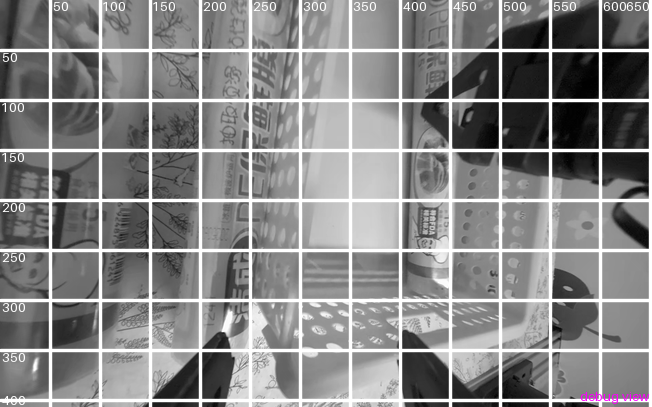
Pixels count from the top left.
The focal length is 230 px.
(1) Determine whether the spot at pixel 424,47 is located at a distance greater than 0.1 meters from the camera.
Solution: Yes
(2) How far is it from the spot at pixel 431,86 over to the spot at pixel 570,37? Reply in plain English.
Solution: I'd say 0.100 meters.
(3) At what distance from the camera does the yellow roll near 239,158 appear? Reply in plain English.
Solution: Roughly 0.117 meters.
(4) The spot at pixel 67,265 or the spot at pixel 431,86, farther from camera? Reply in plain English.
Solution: My answer is the spot at pixel 431,86.
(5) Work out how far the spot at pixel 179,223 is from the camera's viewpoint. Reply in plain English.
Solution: I'd estimate 0.136 meters.
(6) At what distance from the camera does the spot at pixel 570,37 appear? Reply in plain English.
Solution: Looks like 0.105 meters.
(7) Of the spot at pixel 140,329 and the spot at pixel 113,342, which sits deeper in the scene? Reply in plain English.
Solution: The spot at pixel 140,329 is further away.
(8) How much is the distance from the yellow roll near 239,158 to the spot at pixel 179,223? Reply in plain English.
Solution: roughly 0.056 meters
